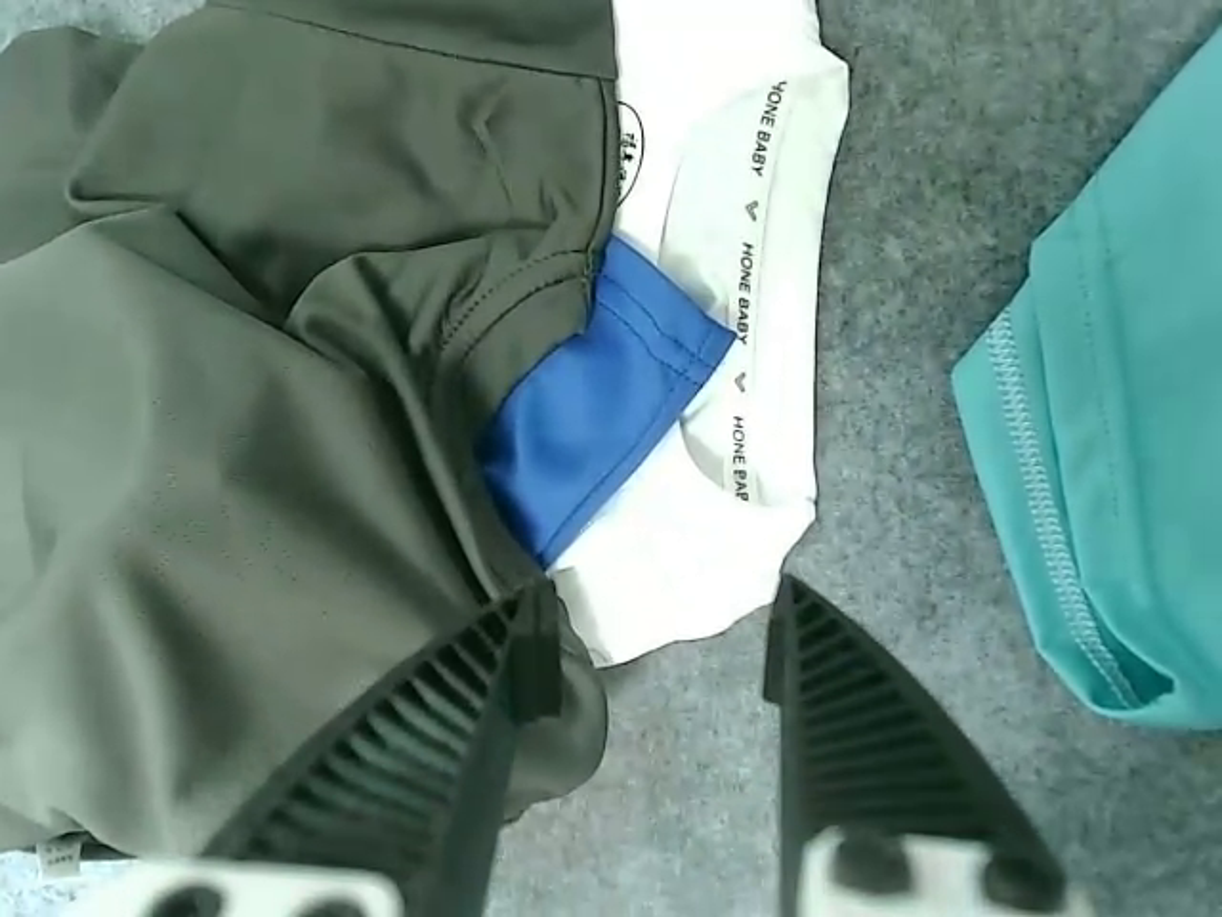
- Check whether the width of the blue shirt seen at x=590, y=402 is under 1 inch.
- no
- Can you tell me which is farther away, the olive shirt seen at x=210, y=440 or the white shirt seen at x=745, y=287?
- the white shirt
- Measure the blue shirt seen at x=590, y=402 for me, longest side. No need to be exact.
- 3 inches
